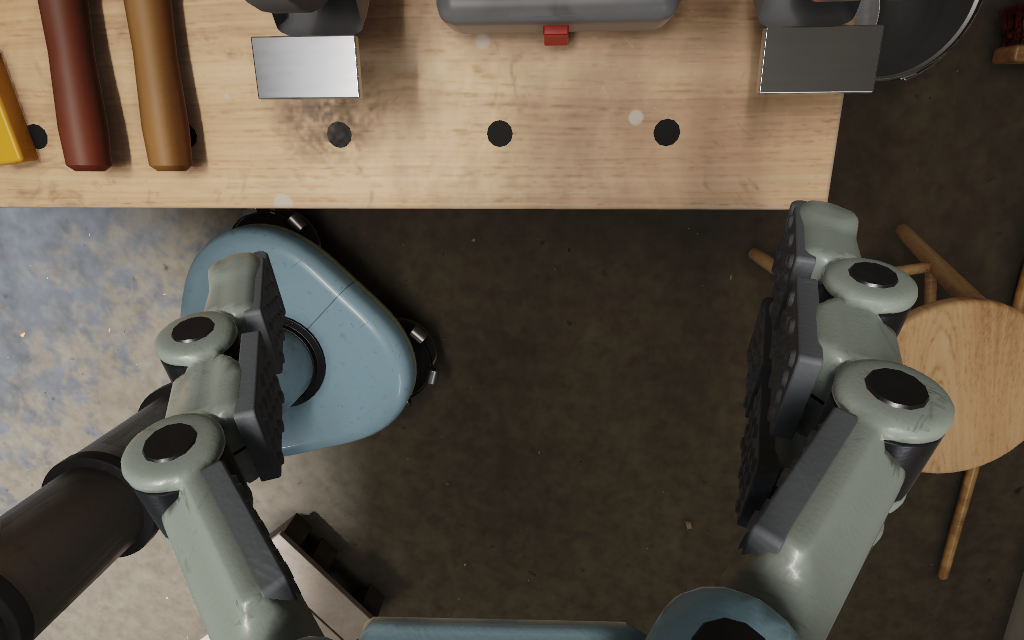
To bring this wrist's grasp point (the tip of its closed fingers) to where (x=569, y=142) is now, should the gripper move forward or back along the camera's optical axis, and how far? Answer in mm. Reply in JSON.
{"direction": "forward", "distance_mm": 287}

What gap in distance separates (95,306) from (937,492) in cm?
212.5

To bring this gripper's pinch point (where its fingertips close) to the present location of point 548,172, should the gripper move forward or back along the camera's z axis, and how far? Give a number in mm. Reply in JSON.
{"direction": "forward", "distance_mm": 294}

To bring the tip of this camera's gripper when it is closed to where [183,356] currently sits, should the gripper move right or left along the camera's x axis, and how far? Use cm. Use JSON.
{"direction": "left", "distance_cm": 6.3}

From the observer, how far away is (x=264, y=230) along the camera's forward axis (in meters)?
1.130

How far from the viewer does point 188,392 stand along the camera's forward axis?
106 millimetres

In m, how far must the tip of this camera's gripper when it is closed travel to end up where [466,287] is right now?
1.247

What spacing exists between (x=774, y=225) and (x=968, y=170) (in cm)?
39.4

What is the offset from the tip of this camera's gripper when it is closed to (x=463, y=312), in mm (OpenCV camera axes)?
(-116, -9, 1260)

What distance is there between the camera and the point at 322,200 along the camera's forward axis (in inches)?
18.04

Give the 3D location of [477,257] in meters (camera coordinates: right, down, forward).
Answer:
(-0.079, -0.143, 1.363)

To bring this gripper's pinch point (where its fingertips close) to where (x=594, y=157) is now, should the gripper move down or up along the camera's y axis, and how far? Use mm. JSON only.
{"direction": "up", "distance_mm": 110}

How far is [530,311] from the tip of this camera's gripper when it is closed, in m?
1.248

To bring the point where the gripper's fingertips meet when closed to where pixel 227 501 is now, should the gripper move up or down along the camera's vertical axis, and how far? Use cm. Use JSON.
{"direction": "down", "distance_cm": 3.5}

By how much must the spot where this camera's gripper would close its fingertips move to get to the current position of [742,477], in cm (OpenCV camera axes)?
(4.4, 4.0, -2.8)

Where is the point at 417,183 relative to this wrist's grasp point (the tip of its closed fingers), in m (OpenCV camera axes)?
(-0.073, -0.094, 0.304)

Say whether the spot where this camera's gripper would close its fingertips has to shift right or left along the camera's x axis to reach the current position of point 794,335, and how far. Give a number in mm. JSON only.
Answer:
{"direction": "right", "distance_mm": 44}

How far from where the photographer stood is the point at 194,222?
4.548 feet

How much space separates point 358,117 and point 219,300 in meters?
0.348

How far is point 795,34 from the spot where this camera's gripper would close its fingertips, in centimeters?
26.2
